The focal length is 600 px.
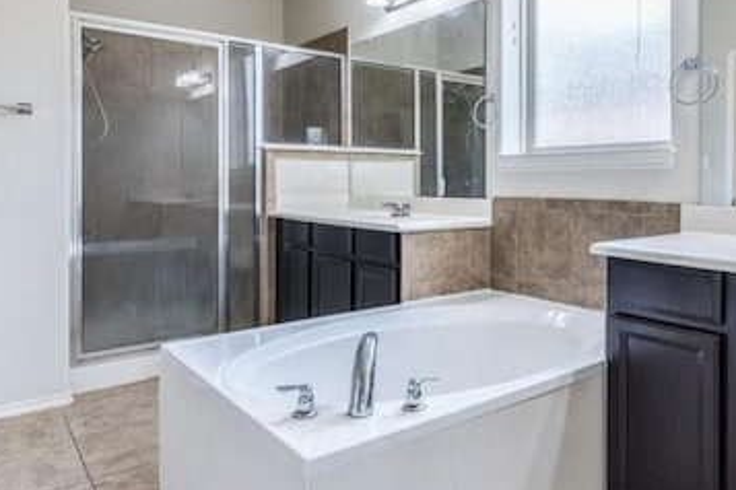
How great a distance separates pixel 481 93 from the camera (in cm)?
267

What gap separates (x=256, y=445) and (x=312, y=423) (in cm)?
13

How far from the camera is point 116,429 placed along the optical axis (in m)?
2.70

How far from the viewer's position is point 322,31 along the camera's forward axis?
3.91 metres

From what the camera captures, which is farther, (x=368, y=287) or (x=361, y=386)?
(x=368, y=287)

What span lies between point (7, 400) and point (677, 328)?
2.77 meters

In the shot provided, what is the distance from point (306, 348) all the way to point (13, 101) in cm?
180

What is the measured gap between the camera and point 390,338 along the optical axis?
2185 millimetres

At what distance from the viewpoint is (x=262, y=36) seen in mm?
4399

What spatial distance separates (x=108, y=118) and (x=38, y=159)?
380 millimetres

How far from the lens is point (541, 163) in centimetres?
243

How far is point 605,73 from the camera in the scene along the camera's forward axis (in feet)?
7.20

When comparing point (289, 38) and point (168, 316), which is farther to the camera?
point (289, 38)

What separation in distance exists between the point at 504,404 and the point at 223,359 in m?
0.81

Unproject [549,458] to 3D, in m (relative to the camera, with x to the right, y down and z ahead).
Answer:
(0.47, 0.54, 1.54)

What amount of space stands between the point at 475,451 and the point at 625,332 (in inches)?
22.1

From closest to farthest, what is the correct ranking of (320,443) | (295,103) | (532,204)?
(320,443)
(532,204)
(295,103)

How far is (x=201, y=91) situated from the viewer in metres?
3.30

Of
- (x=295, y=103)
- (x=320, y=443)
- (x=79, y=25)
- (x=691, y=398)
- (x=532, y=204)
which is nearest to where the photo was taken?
(x=320, y=443)

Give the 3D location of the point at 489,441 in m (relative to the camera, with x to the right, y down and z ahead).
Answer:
(0.29, 0.45, 1.41)

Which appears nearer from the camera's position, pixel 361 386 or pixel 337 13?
pixel 361 386

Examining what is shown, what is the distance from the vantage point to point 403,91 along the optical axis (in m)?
3.25

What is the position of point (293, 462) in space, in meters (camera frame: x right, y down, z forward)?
(-0.13, 0.40, 1.19)
